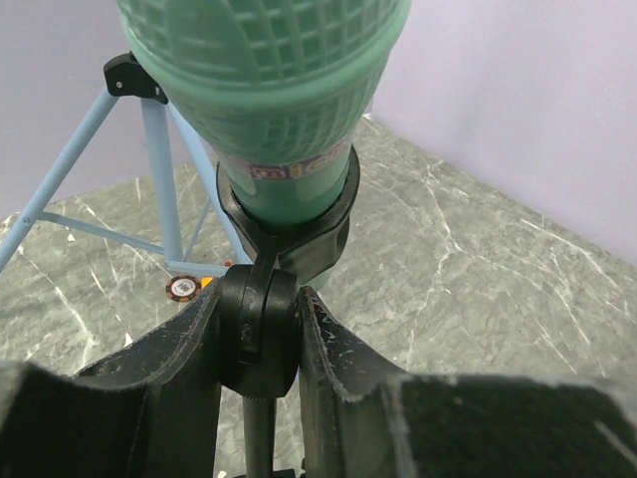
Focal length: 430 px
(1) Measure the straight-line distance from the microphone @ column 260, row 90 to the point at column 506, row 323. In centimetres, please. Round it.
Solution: 51 cm.
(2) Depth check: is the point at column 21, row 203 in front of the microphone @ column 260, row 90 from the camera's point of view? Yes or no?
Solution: No.
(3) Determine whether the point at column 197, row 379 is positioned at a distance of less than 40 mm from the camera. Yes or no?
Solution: No.
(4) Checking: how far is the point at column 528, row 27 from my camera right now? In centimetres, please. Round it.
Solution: 65 cm.
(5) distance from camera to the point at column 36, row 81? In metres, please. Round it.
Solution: 0.48 m.
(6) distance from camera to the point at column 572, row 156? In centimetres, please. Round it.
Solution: 66 cm.
